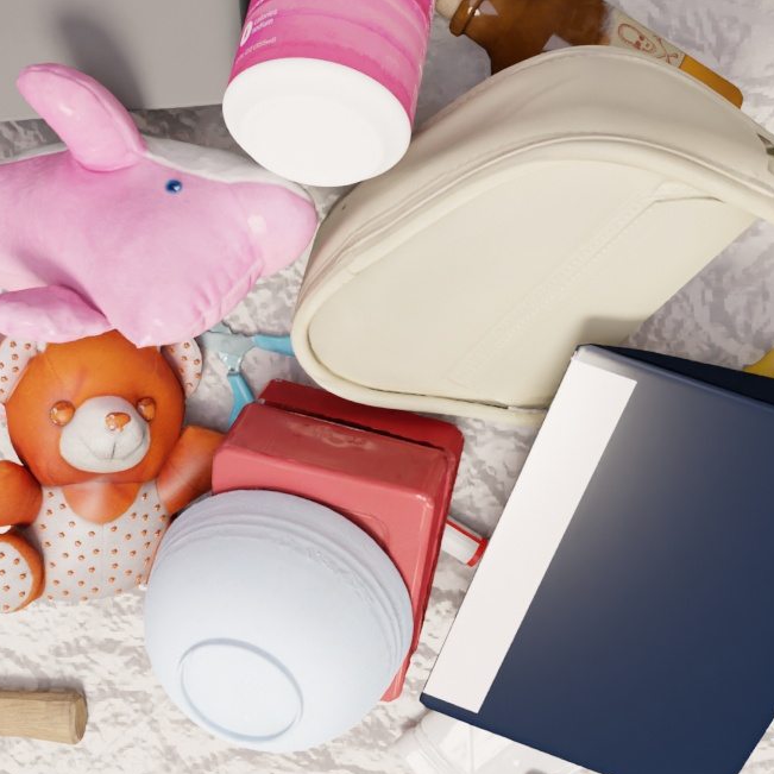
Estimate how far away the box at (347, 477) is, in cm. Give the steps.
Opposite edges: (213, 473), (443, 534)
Physical size ≈ 13.7 cm
Size in the image = √((443 - 213)² + (534 - 473)²) = 238 px
Focal length ≈ 1090 px
Depth = focal length · physical size / size in the image = 1090 · 13.7 / 238 = 62.7 cm
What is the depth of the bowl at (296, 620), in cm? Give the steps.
Opposite edges: (143, 620), (415, 621)
Physical size ≈ 14.3 cm
Size in the image = √((415 - 143)² + (621 - 620)²) = 272 px
Depth = focal length · physical size / size in the image = 1090 · 14.3 / 272 = 57.3 cm
